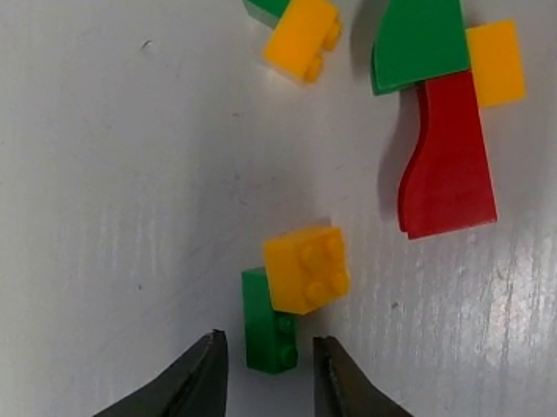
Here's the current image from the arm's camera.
Q1. Which side of the small green brick at [272, 351], left or right from the camera's view, is nearer to the orange-yellow lego at [495, 54] for a hand to reach in?
Options: right | left
A1. right

Q2. A curtain drawn across the picture starting from the right side would cover which first, the orange-yellow brick at [303, 261] or the orange-yellow lego at [495, 54]?
Options: the orange-yellow brick | the orange-yellow lego
A2. the orange-yellow lego

